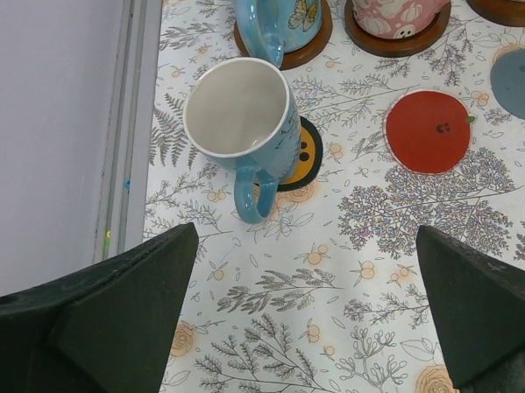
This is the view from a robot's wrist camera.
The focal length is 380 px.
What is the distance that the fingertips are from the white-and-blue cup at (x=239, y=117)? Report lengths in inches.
8 in in a straight line.
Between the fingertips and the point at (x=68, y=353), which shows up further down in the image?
In the image, the point at (x=68, y=353) appears further down.
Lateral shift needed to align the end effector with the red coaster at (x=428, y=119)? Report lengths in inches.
Looks like 4 in right.
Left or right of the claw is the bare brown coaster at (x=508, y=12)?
It's right for the bare brown coaster at (x=508, y=12).
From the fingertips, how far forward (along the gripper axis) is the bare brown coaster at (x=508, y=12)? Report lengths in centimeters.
Approximately 29 cm.
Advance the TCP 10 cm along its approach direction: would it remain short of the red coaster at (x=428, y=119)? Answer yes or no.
Yes.
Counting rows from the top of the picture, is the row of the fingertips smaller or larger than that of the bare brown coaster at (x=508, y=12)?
The row number is larger for the fingertips.
